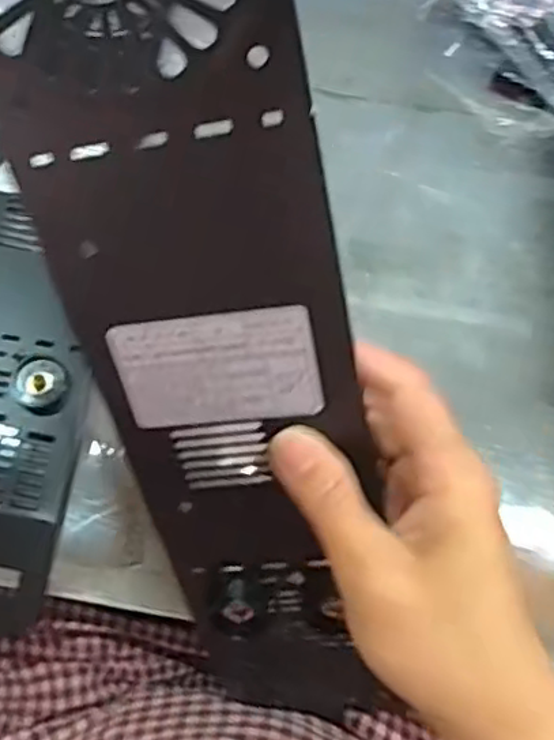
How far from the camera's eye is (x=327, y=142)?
515 mm

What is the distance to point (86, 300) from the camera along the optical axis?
0.256 metres

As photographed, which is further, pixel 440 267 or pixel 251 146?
pixel 440 267

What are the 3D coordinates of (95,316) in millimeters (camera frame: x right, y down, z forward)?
(-63, -19, 261)

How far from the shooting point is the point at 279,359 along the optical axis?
0.276 meters

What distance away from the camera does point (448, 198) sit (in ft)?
1.738

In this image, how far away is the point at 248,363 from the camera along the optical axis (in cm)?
27.8

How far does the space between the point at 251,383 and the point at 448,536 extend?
83mm

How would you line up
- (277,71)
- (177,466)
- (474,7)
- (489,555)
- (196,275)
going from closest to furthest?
1. (277,71)
2. (196,275)
3. (489,555)
4. (177,466)
5. (474,7)

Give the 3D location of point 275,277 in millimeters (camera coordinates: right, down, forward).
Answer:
(-1, -32, 253)

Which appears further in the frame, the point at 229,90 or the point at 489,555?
the point at 489,555

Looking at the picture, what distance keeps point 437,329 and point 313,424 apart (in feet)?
0.714

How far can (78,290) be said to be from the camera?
254 millimetres

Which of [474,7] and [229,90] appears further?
[474,7]

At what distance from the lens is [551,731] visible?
28.9 cm

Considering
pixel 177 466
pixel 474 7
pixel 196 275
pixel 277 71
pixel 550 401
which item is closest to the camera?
pixel 277 71

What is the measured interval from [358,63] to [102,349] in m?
0.366

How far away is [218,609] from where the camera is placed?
0.374 m

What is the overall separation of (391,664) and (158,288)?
0.148 m

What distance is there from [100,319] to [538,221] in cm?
37.7

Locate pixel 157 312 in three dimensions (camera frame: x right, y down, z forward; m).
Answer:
(-0.041, -0.021, 0.259)

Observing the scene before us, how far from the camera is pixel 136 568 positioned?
0.435 m

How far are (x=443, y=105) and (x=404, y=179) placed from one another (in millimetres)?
73
